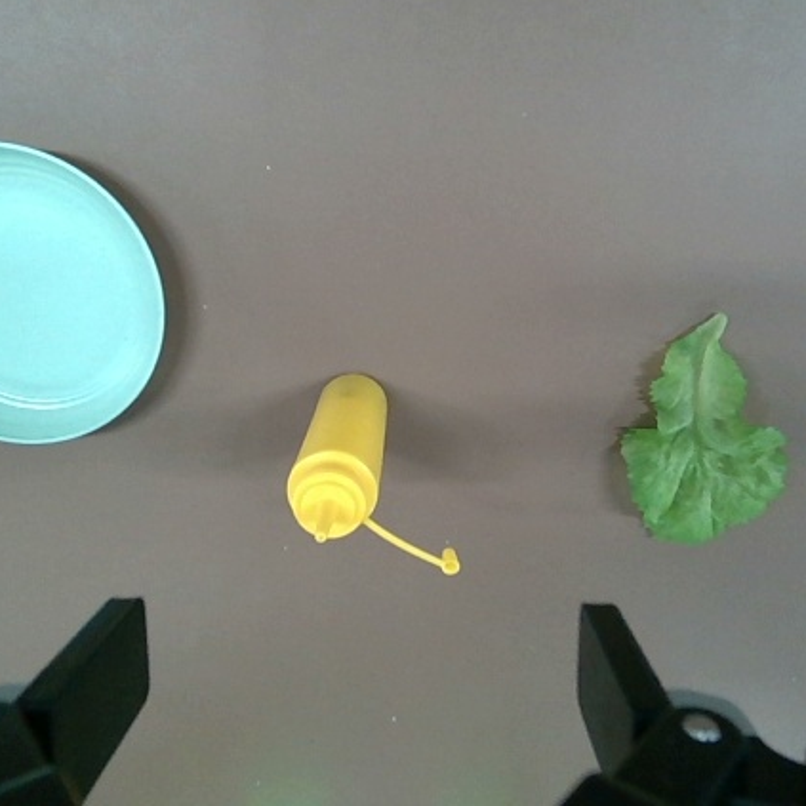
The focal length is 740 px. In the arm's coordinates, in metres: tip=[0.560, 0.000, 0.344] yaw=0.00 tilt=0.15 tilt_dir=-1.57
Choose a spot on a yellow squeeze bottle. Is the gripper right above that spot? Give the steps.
Yellow squeeze bottle: pixel (340, 456)
Spot straight below the gripper: (396, 304)
Offset right in the picture ~ -0.028 m
Offset up in the picture ~ -0.053 m
Picture right, in the arm's axes = (cos(yaw), sin(yaw)) = (cos(0.00), sin(0.00)) = (1.000, 0.000)
Picture up, in the arm's axes = (-sin(yaw), cos(yaw)) = (0.000, 1.000)
Move = offset right * picture right + offset up * picture up = -0.028 * (1.000, 0.000) + (-0.053) * (0.000, 1.000) = (-0.028, -0.053) m
Goal = tip + move = (0.560, 0.000) + (-0.028, -0.053) = (0.532, -0.053) m
Length of the move = sqrt((-0.028)**2 + (-0.053)**2) = 0.060 m
Lined up (within 0.02 m)? 0.060 >= 0.02, so no
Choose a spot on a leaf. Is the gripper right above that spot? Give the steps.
Leaf: pixel (704, 443)
Spot straight below the gripper: (396, 304)
Offset right in the picture ~ 0.214 m
Offset up in the picture ~ -0.100 m
Picture right, in the arm's axes = (cos(yaw), sin(yaw)) = (cos(0.00), sin(0.00)) = (1.000, 0.000)
Picture up, in the arm's axes = (-sin(yaw), cos(yaw)) = (0.000, 1.000)
Move = offset right * picture right + offset up * picture up = 0.214 * (1.000, 0.000) + (-0.100) * (0.000, 1.000) = (0.214, -0.100) m
Goal = tip + move = (0.560, 0.000) + (0.214, -0.100) = (0.774, -0.100) m
Length of the move = sqrt(0.214**2 + (-0.100)**2) = 0.236 m
Lined up (within 0.02 m)? 0.236 >= 0.02, so no
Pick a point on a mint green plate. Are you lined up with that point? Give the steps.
Mint green plate: pixel (8, 292)
Spot straight below the gripper: (396, 304)
Offset right in the picture ~ -0.257 m
Offset up in the picture ~ 0.012 m
Picture right, in the arm's axes = (cos(yaw), sin(yaw)) = (cos(0.00), sin(0.00)) = (1.000, 0.000)
Picture up, in the arm's axes = (-sin(yaw), cos(yaw)) = (0.000, 1.000)
Move = offset right * picture right + offset up * picture up = -0.257 * (1.000, 0.000) + 0.012 * (0.000, 1.000) = (-0.257, 0.012) m
Goal = tip + move = (0.560, 0.000) + (-0.257, 0.012) = (0.303, 0.012) m
Length of the move = sqrt((-0.257)**2 + 0.012**2) = 0.257 m
Lined up (within 0.02 m)? 0.257 >= 0.02, so no
